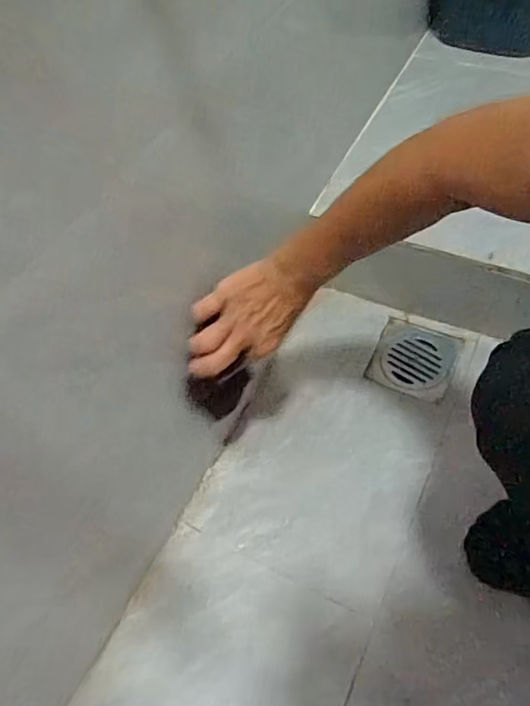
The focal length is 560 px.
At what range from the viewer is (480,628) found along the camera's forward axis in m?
0.538

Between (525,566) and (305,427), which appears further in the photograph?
(305,427)

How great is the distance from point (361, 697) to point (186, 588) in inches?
7.69

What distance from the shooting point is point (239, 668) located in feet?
1.844

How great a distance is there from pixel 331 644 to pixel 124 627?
7.97 inches

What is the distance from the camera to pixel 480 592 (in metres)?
0.554

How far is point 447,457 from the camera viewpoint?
63.4cm

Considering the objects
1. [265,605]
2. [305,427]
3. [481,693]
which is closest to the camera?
[481,693]

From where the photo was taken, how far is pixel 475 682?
51.8 centimetres

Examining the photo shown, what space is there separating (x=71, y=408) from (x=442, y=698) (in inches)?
16.32

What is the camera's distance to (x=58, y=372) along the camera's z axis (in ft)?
1.301

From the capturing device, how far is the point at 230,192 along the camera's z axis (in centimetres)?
49.4

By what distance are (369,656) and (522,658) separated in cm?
13.8

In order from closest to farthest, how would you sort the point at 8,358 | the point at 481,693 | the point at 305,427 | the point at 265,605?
the point at 8,358 < the point at 481,693 < the point at 265,605 < the point at 305,427

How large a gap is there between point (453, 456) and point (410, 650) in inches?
7.83

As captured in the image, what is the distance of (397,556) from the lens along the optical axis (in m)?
0.591

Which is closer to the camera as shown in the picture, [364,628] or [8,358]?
[8,358]

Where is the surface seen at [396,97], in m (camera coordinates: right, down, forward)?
(0.205, -0.397, 0.821)

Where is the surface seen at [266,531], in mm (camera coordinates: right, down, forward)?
(4, 190, 626)

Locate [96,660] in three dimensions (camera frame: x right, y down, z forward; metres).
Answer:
(-0.156, 0.289, 0.574)

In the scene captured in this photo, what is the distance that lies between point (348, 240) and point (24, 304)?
0.246m

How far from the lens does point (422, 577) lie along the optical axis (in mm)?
575

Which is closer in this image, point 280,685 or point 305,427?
point 280,685
